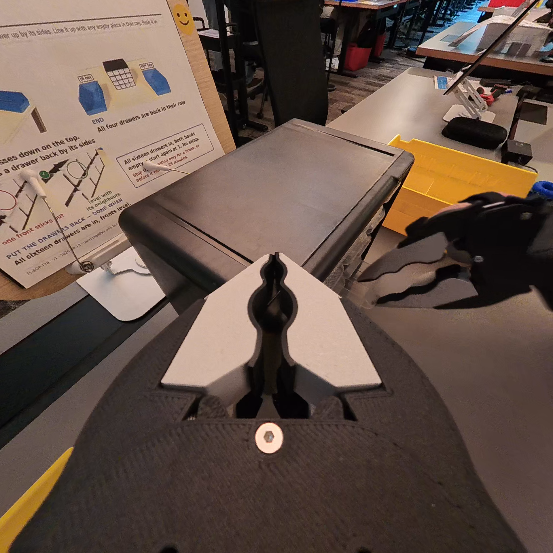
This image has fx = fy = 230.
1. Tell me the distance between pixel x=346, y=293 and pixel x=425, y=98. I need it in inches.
about 51.3 in
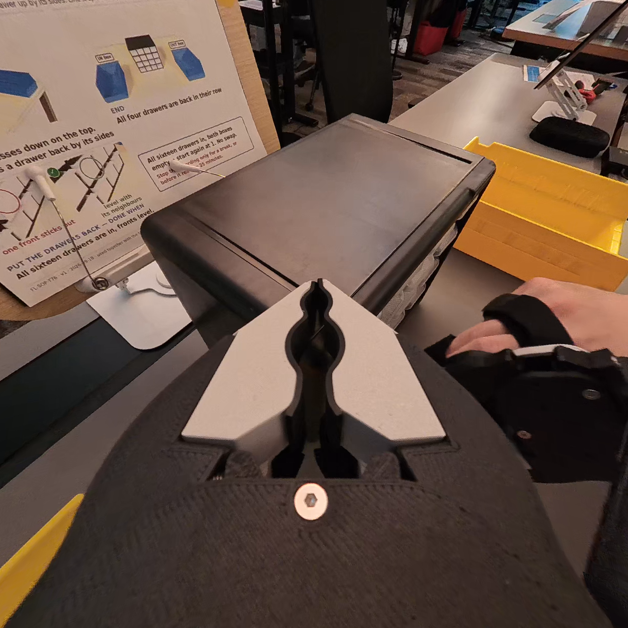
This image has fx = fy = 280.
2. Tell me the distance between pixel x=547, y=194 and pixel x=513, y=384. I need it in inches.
about 22.4 in
